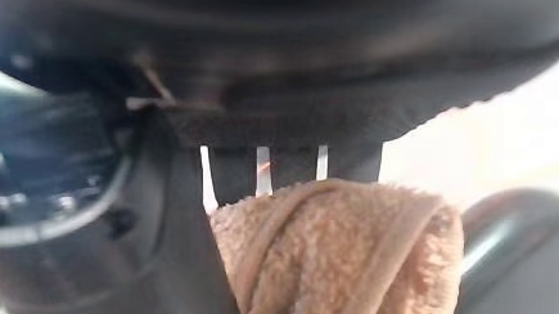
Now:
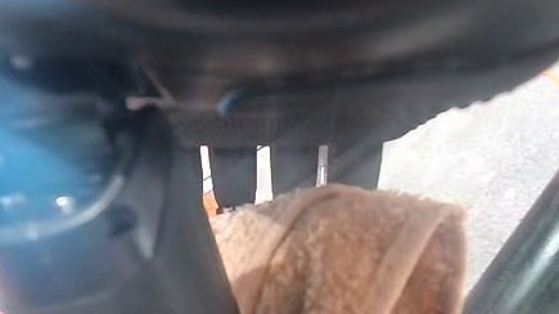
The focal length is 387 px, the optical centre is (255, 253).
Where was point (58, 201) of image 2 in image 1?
moved
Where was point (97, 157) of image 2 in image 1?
moved
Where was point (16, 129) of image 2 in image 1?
moved
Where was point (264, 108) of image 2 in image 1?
on the gripper
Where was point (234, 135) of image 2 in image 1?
on the gripper
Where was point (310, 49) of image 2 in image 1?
on the gripper
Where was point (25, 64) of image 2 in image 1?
on the gripper
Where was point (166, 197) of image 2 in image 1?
on the gripper
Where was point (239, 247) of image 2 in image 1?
moved
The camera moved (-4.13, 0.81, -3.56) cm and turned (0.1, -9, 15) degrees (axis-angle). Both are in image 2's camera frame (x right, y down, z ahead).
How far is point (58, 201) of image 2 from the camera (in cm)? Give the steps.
In image 1: it moved, so can't triangulate
Depth ~ 5.1 cm
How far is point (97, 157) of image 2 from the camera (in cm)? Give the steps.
In image 1: it moved, so can't triangulate
Depth ~ 5.3 cm
